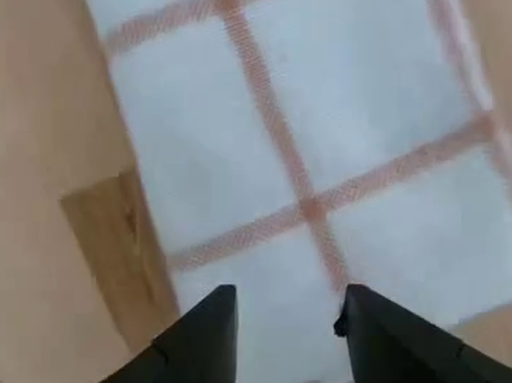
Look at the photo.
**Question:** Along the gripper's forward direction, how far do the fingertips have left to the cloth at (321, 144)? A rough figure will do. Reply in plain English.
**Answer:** 5 centimetres more.

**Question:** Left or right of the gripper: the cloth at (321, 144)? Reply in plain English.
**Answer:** It's right for the cloth at (321, 144).

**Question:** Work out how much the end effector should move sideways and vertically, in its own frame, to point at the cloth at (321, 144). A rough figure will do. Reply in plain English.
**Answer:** Move 1 centimetre right and 3 centimetres up.

